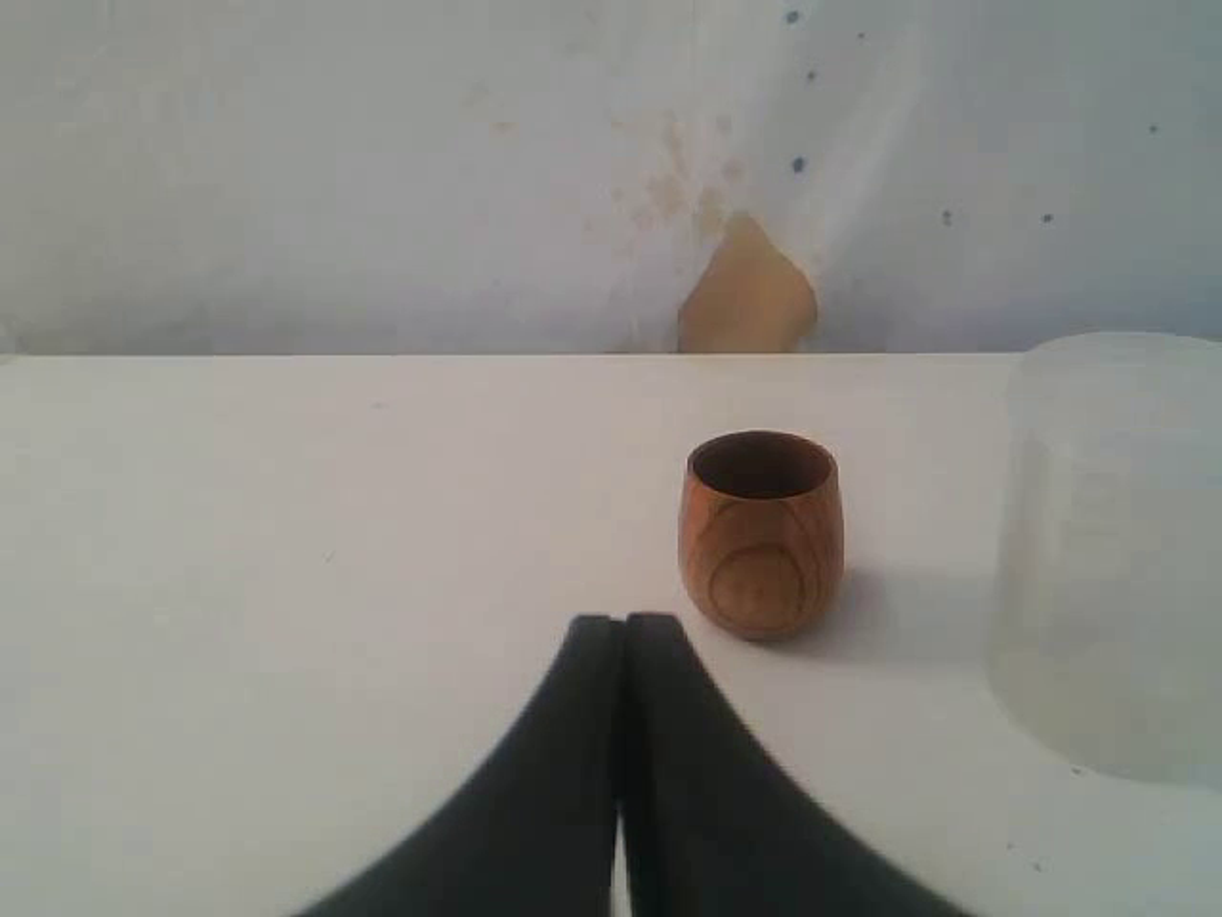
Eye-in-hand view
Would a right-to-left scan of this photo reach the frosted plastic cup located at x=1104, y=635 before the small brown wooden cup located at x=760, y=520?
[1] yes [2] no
1
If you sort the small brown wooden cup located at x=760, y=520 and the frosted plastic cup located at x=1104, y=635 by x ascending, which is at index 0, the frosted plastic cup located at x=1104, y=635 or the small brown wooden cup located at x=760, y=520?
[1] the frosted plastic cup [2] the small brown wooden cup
2
